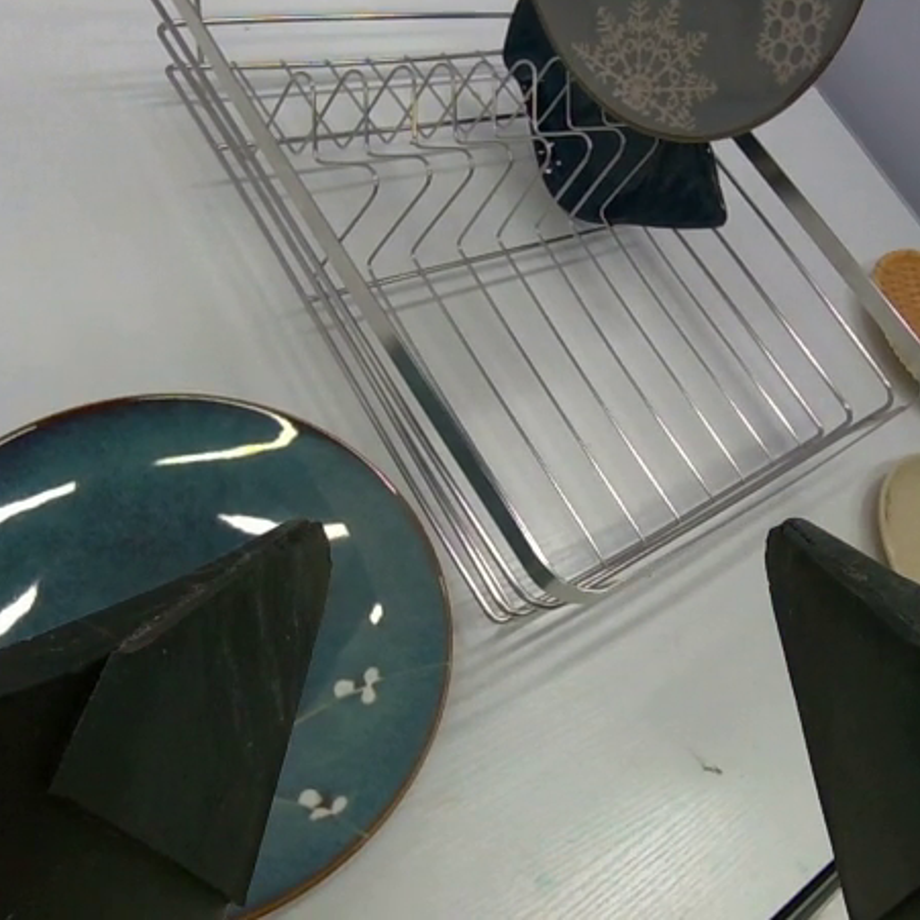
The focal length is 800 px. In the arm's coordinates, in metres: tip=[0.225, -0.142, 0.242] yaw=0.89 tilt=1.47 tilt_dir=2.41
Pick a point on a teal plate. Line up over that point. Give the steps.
Teal plate: at (145, 533)
Where the gripper would land: (340, 753)
Error right in the picture ≈ -0.093 m
Error up in the picture ≈ 0.082 m
Picture right, in the arm's axes = (cos(yaw), sin(yaw)) = (cos(0.89), sin(0.89)) = (0.629, 0.777)
Picture up, in the arm's axes = (-sin(yaw), cos(yaw)) = (-0.777, 0.629)
Move = error right × picture right + error up × picture up = -0.093 × (0.629, 0.777) + 0.082 × (-0.777, 0.629) = (-0.122, -0.021) m
Target = tip + move = (0.225, -0.142) + (-0.122, -0.021) = (0.103, -0.163) m
Distance to move = √((-0.122)² + (-0.021)²) = 0.124 m
Lined up to begin with (within 0.02 m)? 0.124 ≥ 0.02, so no
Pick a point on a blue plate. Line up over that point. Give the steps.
Blue plate: at (615, 143)
Where the gripper would land: (340, 753)
Error right in the picture ≈ 0.108 m
Error up in the picture ≈ 0.369 m
Picture right, in the arm's axes = (cos(yaw), sin(yaw)) = (cos(0.89), sin(0.89)) = (0.629, 0.777)
Picture up, in the arm's axes = (-sin(yaw), cos(yaw)) = (-0.777, 0.629)
Move = error right × picture right + error up × picture up = 0.108 × (0.629, 0.777) + 0.369 × (-0.777, 0.629) = (-0.219, 0.316) m
Target = tip + move = (0.225, -0.142) + (-0.219, 0.316) = (0.006, 0.174) m
Distance to move = √((-0.219)² + 0.316²) = 0.384 m
Lined up to begin with (within 0.02 m)? 0.384 ≥ 0.02, so no
